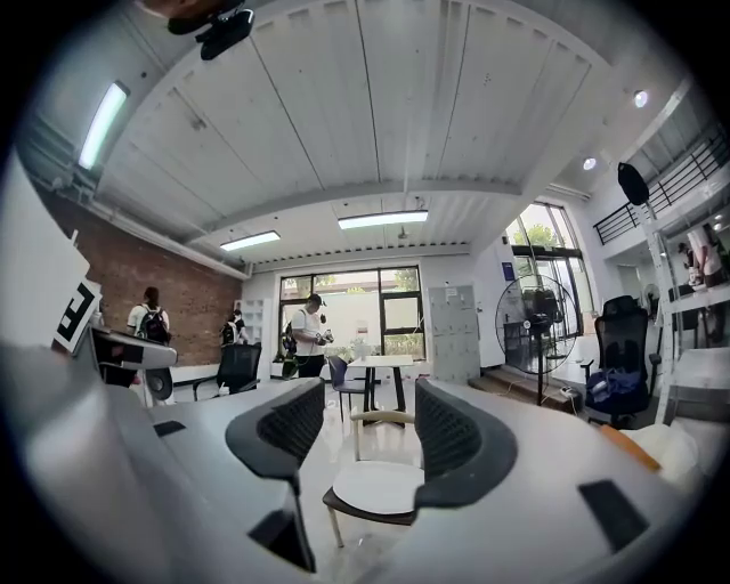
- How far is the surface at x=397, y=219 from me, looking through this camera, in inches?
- 105 inches, roughly.
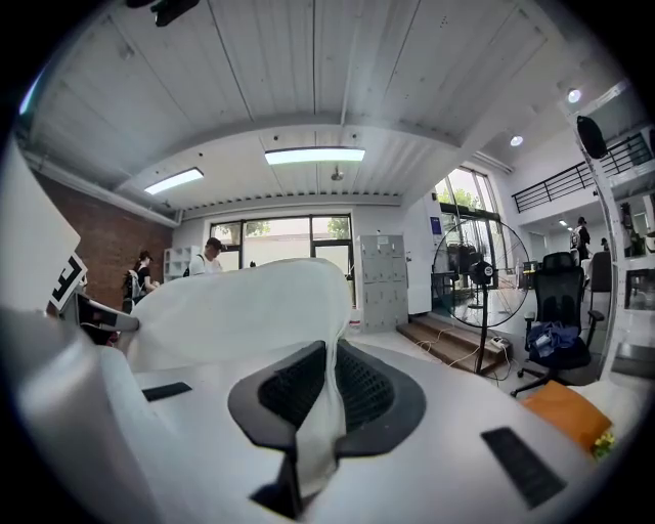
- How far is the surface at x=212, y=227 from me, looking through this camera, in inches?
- 159 inches, roughly.
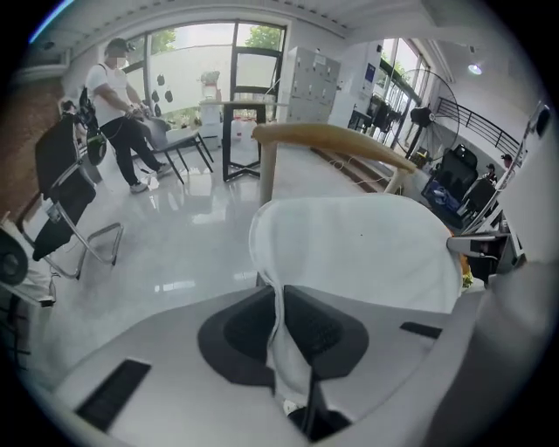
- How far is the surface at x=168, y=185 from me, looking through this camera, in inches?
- 58 inches, roughly.
